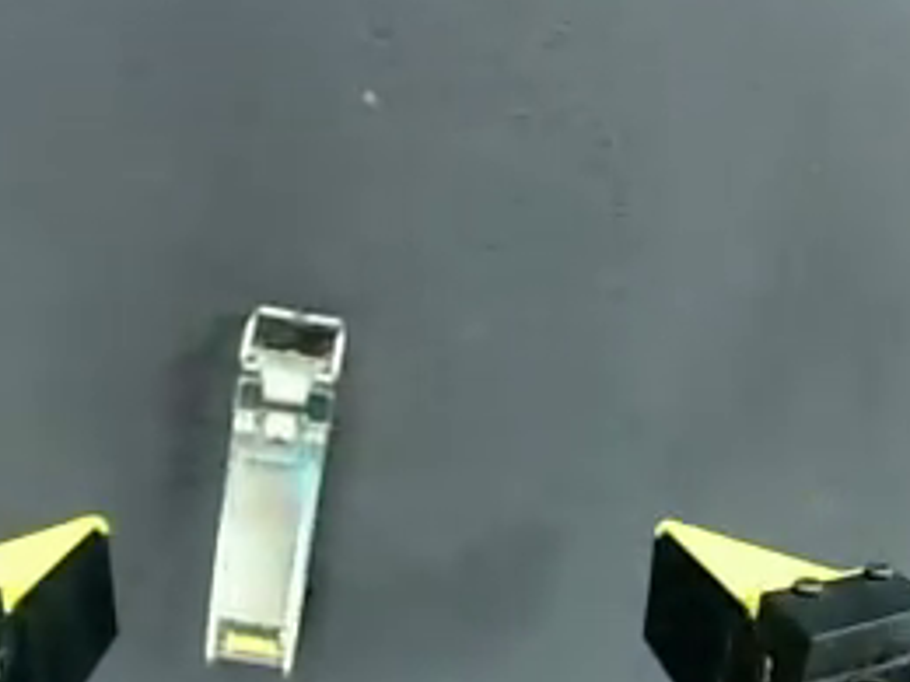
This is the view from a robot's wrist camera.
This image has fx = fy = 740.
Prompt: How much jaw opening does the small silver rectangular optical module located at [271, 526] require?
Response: about 1.4 cm

